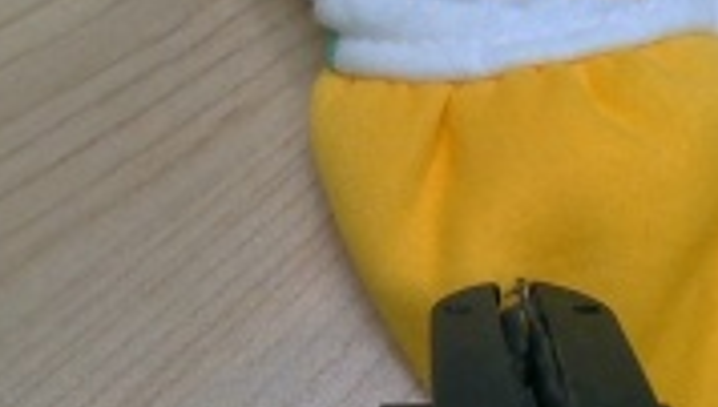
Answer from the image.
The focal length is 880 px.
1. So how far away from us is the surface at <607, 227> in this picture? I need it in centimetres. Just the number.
9.8
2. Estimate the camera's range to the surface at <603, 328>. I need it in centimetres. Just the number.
8.5
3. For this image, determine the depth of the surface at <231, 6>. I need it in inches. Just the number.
5.7
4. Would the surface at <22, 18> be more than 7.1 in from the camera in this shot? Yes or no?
No
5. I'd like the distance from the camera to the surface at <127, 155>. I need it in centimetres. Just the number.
13.2
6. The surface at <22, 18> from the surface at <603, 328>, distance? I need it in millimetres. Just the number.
104
